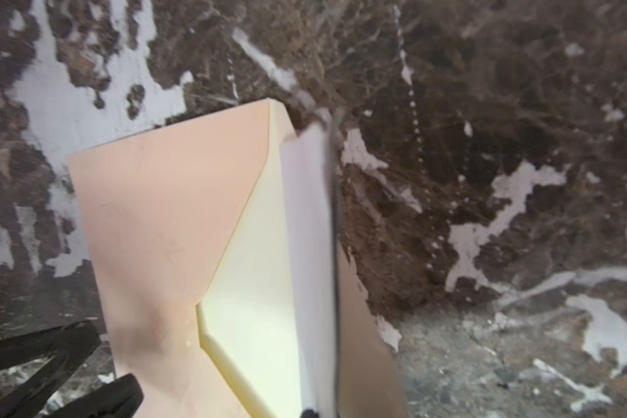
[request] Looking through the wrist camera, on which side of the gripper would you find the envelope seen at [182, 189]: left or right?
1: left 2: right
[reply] 1
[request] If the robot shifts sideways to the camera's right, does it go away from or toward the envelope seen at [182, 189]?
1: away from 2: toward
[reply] 1
